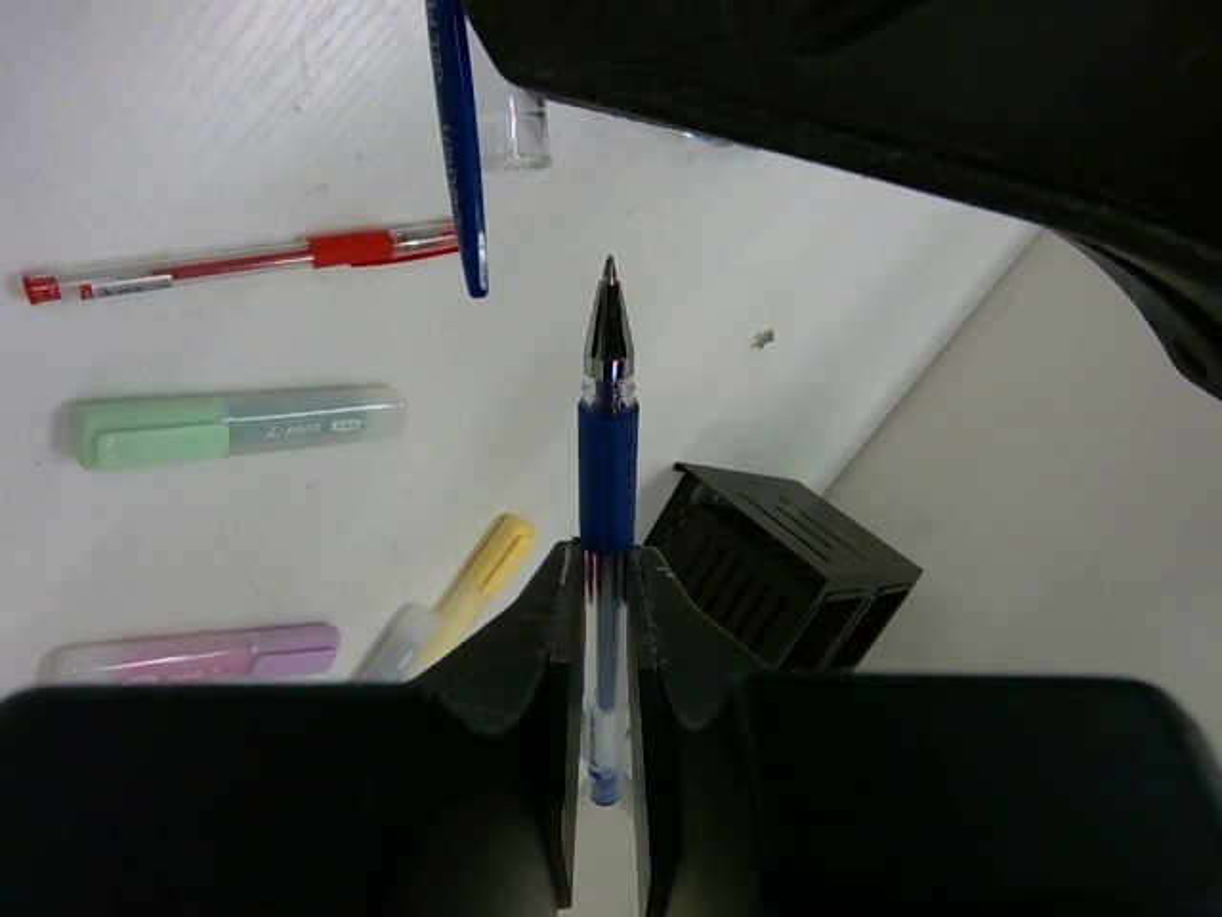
### Let's figure out how wide the green highlighter at <121, 434> is. In mm, please.
22 millimetres

### Which of the two, the green highlighter at <121, 434> or the pink highlighter at <298, 650>, is further from the camera?
The pink highlighter

### Please, the length of the green highlighter at <121, 434>? In mm, please.
120 millimetres

### From where this photo was taken, how far away is the yellow highlighter at <510, 539>? In mm, please.
415 millimetres

